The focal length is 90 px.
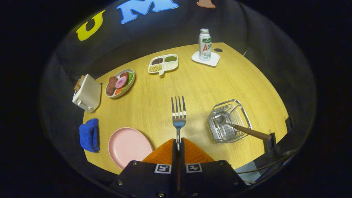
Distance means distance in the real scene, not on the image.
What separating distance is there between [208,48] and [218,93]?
25.1cm

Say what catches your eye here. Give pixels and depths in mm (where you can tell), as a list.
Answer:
- spoon (242,129): 152 mm
- wire cutlery holder (230,121)
- bottle (205,44): 339 mm
- divided snack tray (163,64): 462 mm
- pink plate (128,145): 263 mm
- blue cloth (89,135)

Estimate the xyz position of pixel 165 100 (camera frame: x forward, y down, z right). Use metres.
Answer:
(0.347, 0.007, -0.038)

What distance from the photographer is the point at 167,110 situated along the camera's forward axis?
1.061 feet

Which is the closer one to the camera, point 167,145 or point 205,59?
point 167,145

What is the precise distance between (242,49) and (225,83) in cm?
58.3

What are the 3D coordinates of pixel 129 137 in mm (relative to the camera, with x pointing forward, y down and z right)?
(279, 153, -167)

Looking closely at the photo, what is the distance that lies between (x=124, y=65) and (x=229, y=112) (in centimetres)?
74.9

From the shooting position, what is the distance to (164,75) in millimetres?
427

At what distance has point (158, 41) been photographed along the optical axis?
0.517 m

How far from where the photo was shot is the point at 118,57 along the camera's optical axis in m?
0.549

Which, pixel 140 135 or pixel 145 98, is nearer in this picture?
pixel 140 135

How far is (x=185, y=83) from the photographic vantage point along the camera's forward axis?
1.226 ft

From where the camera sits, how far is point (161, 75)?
43.4 cm

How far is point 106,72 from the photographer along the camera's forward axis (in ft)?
2.093

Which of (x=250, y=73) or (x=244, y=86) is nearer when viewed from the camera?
(x=244, y=86)

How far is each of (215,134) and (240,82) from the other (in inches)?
10.73

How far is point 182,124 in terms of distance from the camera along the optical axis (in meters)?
0.143
